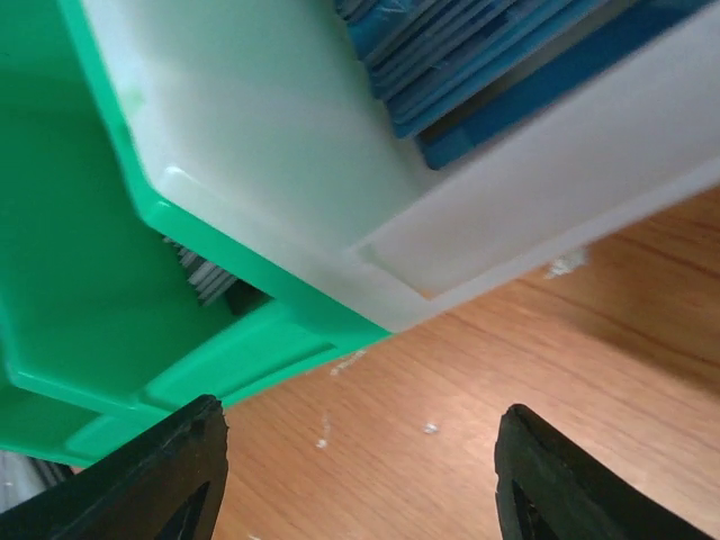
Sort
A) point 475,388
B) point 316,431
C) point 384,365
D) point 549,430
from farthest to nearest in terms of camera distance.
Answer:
point 316,431 > point 384,365 > point 475,388 > point 549,430

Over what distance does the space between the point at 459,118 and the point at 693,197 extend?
59 mm

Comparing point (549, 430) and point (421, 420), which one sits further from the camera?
point (421, 420)

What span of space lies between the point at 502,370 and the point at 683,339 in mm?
45

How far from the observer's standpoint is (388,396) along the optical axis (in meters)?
0.15

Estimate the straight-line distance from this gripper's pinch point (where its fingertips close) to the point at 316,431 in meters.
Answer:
0.09

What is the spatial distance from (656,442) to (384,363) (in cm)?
8.0

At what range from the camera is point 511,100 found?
11.3cm

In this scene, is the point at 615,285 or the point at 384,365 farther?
the point at 384,365

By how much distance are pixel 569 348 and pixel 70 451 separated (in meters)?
0.21

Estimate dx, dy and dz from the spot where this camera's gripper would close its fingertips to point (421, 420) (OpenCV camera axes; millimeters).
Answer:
(19, 19, 52)

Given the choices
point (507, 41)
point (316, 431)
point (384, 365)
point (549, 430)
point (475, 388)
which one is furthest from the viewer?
point (316, 431)

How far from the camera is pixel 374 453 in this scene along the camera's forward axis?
0.16 meters

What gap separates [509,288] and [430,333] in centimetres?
3.0

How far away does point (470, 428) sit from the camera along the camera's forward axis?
137 mm

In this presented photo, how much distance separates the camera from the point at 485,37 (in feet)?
0.34

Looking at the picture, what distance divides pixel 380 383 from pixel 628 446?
0.249 ft

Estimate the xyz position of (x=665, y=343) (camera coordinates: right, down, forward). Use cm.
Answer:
(7.2, 1.8, 10.2)

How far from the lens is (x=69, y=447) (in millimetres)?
193

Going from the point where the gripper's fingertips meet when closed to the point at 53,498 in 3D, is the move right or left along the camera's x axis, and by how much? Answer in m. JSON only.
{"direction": "left", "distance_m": 0.039}

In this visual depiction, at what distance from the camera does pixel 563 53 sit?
0.10 metres

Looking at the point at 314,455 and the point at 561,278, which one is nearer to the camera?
the point at 561,278

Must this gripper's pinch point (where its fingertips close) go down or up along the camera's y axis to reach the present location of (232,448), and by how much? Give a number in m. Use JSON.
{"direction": "down", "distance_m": 0.058}

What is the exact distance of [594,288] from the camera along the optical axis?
0.11 metres

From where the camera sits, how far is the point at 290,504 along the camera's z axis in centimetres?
19.8

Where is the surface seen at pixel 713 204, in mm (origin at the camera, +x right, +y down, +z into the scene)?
(76, -14, 93)

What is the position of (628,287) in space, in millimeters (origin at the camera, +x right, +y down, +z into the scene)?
(65, 5, 105)
